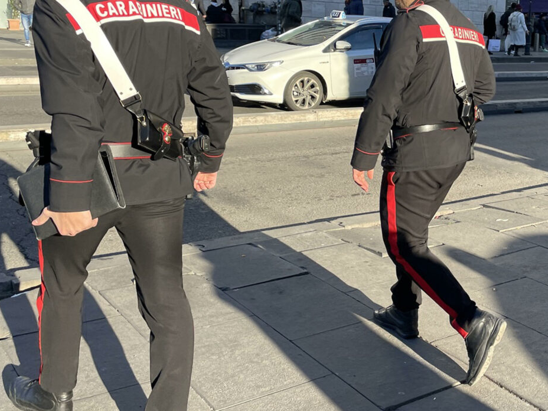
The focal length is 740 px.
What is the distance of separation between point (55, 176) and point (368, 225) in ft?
12.7

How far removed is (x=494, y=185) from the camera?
26.7ft

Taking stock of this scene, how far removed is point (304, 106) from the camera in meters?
12.3

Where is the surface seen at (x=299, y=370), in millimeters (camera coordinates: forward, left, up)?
(3523, -123, -787)

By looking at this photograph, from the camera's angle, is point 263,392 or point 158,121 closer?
point 158,121

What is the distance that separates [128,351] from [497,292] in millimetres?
2279

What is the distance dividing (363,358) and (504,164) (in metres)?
6.18

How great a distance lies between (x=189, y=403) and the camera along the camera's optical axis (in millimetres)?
3202

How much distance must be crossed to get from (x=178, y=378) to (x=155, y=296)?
32cm

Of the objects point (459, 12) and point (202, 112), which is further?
point (459, 12)

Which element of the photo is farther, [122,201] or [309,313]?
[309,313]

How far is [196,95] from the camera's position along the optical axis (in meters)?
2.86

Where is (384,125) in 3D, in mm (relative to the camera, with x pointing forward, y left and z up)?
(3358, -503, 365)

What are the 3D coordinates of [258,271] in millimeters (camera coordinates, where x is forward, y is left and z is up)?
(4827, 98, -433)

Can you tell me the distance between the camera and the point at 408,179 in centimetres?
347

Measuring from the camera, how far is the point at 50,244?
2628mm

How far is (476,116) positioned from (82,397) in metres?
2.27

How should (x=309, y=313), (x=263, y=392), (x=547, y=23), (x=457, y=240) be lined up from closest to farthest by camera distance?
(x=263, y=392)
(x=309, y=313)
(x=457, y=240)
(x=547, y=23)

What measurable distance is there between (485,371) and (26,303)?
258 cm

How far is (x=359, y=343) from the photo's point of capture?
12.5ft

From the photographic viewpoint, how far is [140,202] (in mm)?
2615

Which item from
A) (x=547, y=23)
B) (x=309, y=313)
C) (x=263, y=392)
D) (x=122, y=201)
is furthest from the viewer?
(x=547, y=23)

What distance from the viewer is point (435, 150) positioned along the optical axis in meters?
3.45
